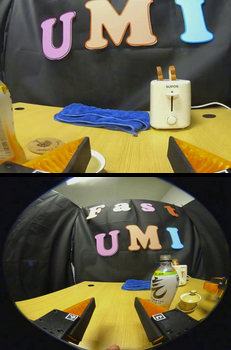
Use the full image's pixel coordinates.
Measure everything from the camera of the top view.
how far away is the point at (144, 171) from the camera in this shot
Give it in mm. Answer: I'd estimate 228mm.
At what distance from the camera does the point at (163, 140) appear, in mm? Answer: Close to 356mm.
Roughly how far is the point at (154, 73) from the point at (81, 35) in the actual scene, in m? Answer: Around 0.456m.
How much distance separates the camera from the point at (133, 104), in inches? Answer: Maybe 29.5in.
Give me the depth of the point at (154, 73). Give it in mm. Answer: The depth is 712mm.
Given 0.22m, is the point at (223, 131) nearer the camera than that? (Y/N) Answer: N
